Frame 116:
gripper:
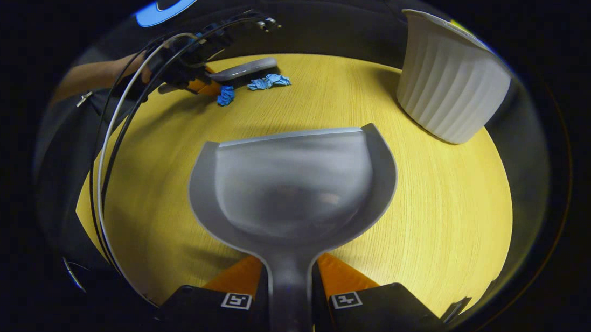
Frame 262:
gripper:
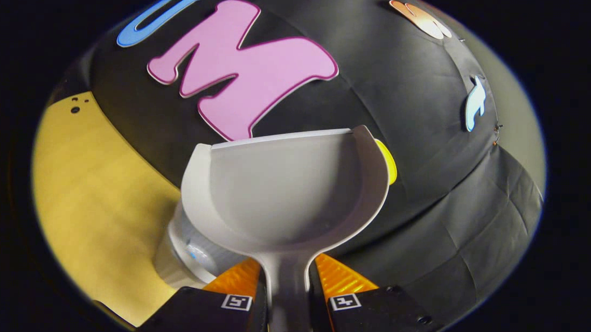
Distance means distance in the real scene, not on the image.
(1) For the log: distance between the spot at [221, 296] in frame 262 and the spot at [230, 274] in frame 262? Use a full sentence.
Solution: The spot at [230, 274] in frame 262 lies at a distance from the spot at [221, 296] in frame 262 of about 32 mm.
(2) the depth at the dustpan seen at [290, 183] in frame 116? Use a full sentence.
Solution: The dustpan seen at [290, 183] in frame 116 lies at roughly 164 mm from the camera.
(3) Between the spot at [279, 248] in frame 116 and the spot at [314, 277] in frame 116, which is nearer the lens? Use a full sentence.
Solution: Measured from the camera, the closer of the spot at [314, 277] in frame 116 and the spot at [279, 248] in frame 116 is the spot at [314, 277] in frame 116.
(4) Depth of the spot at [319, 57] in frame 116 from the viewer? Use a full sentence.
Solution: The depth of the spot at [319, 57] in frame 116 is 392 mm.
